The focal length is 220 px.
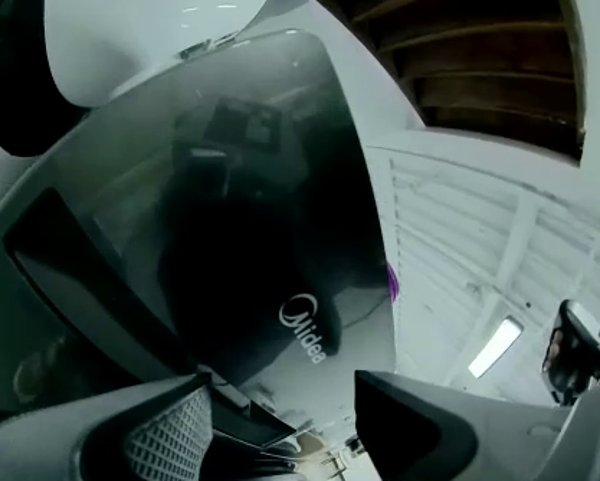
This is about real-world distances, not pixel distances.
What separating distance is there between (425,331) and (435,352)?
1.414 ft

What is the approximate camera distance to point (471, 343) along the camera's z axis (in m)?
2.143

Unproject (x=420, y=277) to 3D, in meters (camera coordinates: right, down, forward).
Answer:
(1.850, 0.525, 3.059)

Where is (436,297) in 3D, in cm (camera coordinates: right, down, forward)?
(203.6, 79.7, 286.2)

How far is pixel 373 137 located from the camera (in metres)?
1.775

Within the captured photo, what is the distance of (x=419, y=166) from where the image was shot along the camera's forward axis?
2.213 m

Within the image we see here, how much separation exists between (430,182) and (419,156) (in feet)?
1.517

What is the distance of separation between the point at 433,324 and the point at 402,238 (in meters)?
1.588

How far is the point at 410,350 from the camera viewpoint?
4.373 meters

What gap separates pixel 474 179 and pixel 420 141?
0.578m

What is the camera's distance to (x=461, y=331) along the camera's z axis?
2.513 m

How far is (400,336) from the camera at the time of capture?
15.170 feet

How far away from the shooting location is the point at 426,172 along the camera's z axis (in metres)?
2.153

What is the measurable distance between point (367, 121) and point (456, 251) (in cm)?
171.6

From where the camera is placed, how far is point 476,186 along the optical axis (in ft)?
5.407

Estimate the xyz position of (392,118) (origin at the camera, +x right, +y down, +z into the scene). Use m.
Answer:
(0.782, -1.053, 1.701)

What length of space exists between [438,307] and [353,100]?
3008 mm

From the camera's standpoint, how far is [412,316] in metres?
3.752
